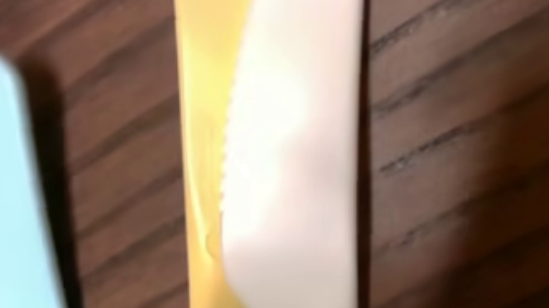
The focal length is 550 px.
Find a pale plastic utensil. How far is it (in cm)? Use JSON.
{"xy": [288, 188], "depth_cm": 9.1}
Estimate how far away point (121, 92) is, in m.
0.098
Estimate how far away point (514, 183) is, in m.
0.088
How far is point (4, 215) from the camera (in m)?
0.102
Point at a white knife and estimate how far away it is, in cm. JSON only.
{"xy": [10, 256], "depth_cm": 10.5}
